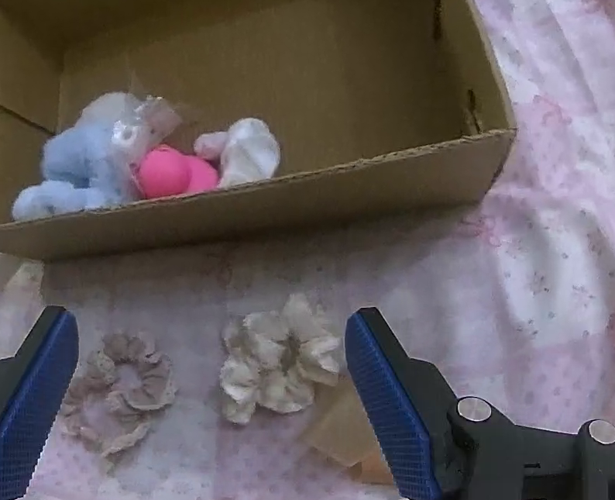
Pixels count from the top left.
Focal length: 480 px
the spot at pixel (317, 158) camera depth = 25.3 cm
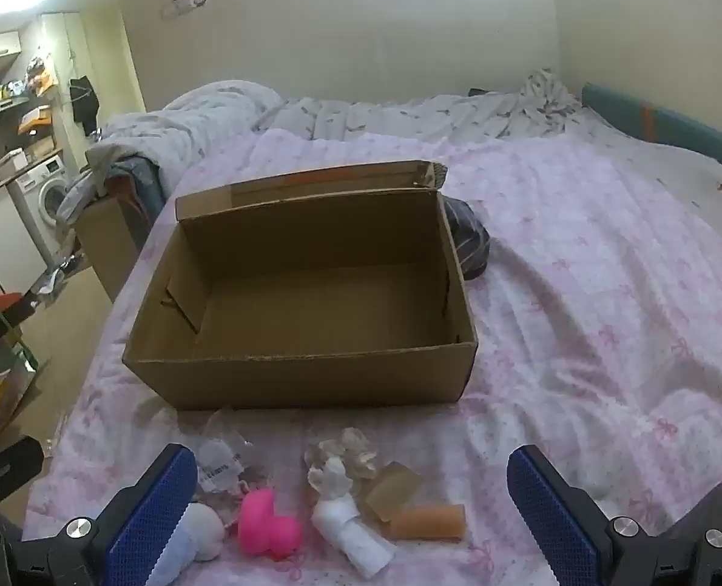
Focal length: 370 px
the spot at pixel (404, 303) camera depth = 39.8 cm
